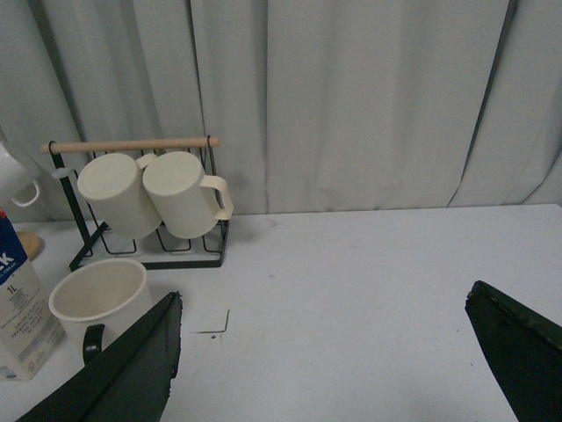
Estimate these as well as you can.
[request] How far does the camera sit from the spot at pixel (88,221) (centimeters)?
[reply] approximately 61.3 cm
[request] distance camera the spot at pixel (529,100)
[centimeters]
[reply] approximately 51.9 cm
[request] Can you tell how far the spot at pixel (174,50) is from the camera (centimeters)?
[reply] approximately 46.5 cm
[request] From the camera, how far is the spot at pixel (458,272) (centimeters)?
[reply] approximately 49.9 cm
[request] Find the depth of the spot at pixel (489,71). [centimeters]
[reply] approximately 49.4 cm
